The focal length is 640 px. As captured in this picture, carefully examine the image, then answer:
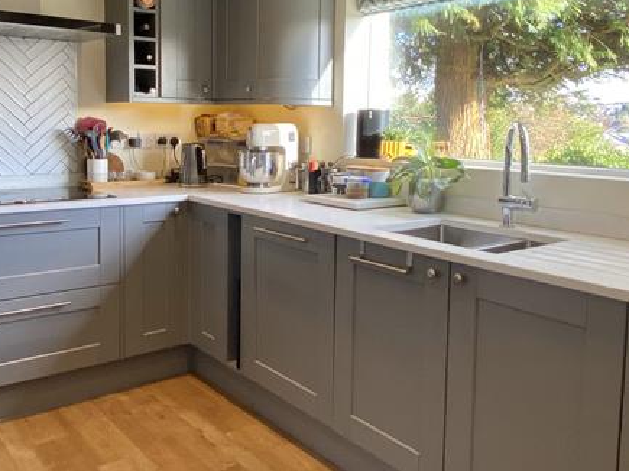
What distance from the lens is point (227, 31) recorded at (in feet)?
11.2

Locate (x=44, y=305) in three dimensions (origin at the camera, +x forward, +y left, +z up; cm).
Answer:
(274, 115, -28)

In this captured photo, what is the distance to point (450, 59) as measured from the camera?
2857 mm

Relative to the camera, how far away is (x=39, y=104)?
3.21 meters

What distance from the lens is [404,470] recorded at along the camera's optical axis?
83.2 inches

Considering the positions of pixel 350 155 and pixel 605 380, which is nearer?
pixel 605 380

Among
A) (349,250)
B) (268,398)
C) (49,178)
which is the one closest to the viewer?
(349,250)

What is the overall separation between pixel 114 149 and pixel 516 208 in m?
2.18

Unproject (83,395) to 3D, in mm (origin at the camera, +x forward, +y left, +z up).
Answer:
(2952, 1046, -703)

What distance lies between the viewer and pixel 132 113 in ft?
11.6

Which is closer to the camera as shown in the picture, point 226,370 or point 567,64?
point 567,64

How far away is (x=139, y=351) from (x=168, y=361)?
0.23 m

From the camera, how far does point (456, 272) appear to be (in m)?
1.88

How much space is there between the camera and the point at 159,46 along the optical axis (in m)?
3.29

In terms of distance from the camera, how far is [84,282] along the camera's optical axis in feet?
9.28

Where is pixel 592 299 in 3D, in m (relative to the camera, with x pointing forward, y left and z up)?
(1.58, -0.67, -0.15)

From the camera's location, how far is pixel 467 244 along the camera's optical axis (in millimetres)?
2387

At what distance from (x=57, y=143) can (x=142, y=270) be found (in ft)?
2.96

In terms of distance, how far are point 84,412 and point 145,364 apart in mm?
375

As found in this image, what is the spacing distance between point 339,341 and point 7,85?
82.9 inches

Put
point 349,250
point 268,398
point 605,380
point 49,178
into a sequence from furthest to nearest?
1. point 49,178
2. point 268,398
3. point 349,250
4. point 605,380

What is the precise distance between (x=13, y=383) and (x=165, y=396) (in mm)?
648
